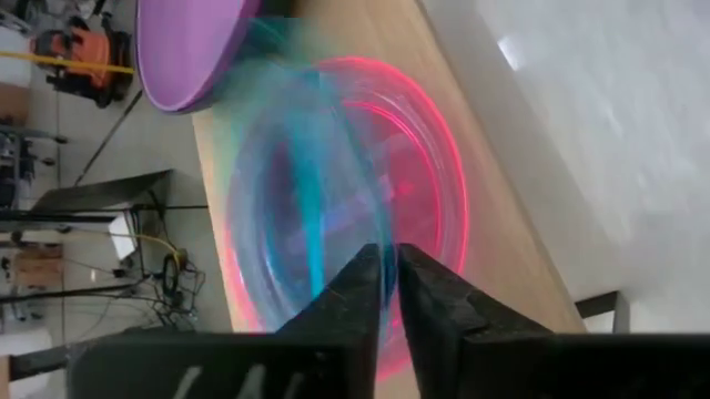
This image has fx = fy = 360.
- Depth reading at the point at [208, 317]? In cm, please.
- About 203.6 cm.
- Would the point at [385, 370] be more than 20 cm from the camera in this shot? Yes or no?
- No.
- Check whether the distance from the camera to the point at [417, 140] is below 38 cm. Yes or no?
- Yes.
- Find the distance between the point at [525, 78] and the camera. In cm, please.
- About 25.9 cm.
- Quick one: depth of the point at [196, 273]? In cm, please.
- About 213.5 cm.
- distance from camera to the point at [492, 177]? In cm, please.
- About 13.2 cm.
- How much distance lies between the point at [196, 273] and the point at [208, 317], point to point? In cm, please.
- About 27.5 cm.
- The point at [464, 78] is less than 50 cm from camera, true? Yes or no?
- Yes.
